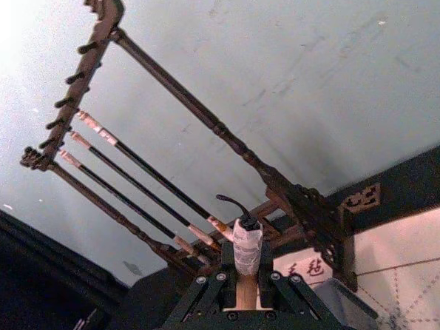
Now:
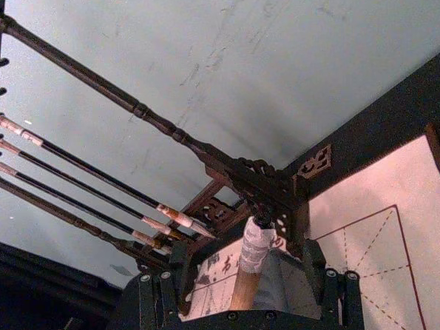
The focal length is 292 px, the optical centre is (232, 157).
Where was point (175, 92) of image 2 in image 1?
[236, 111]
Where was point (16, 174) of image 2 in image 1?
[80, 166]
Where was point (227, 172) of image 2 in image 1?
[287, 197]
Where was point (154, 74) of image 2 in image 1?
[221, 92]
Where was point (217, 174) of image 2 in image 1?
[277, 197]
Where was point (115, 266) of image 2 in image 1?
[128, 263]
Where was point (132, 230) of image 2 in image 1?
[174, 235]
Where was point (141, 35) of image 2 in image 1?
[218, 55]
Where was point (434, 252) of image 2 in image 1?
out of view
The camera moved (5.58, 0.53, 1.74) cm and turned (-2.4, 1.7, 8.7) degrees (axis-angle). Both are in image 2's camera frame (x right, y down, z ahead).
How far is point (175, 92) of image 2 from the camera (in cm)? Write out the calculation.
In image 1: (236, 111)
Lens distortion: small
Without the rotation = (236, 111) rotated by (2.4, -1.7, -8.7) degrees = (219, 99)
Shift in x = 219 - 175 = 44 px
Pixels from centre = 219 - 232 = -13 px
Depth = (focal length * move right - pixels from centre * move ahead) / shift = (292 * 5.58 - (-13) * 1.74) / 44 = (1629.36 - (-22.62)) / 44 = 1651.98 / 44 = 37.5 cm
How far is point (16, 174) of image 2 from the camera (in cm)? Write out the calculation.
In image 1: (80, 166)
Lens distortion: small
Without the rotation = (80, 166) rotated by (2.4, -1.7, -8.7) degrees = (71, 178)
Shift in x = 71 - 16 = 55 px
Pixels from centre = 71 - 232 = -161 px
Depth = (focal length * move right - pixels from centre * move ahead) / shift = (292 * 5.58 - (-161) * 1.74) / 55 = (1629.36 - (-280.14)) / 55 = 1909.5 / 55 = 34.7 cm
